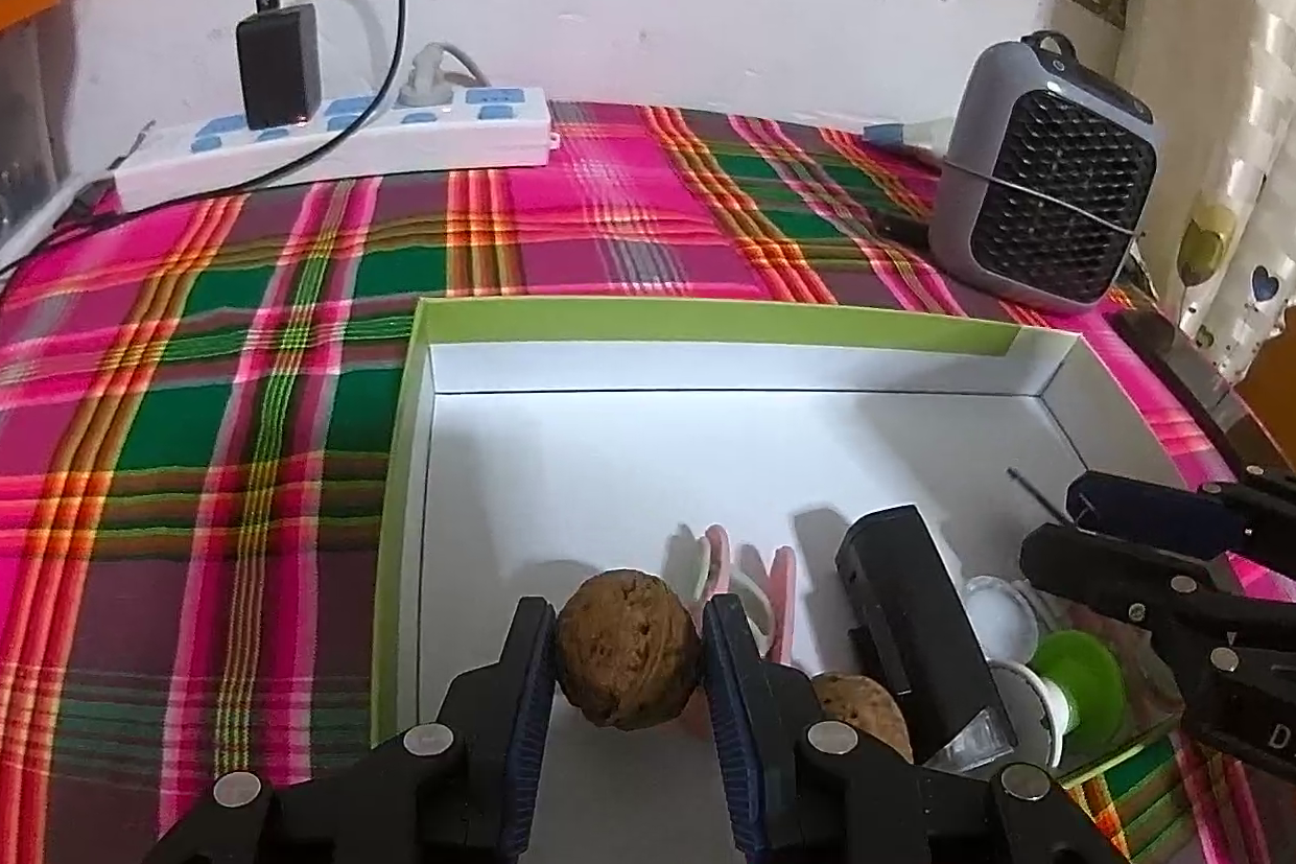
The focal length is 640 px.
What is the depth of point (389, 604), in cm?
11.2
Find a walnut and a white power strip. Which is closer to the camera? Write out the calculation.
Walnut: at (630, 649), depth ≈ 10.7 cm
White power strip: at (491, 125), depth ≈ 29.8 cm
Comparison: 10.7 < 29.8
Answer: walnut
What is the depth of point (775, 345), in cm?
19.3
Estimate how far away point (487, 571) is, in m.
0.152
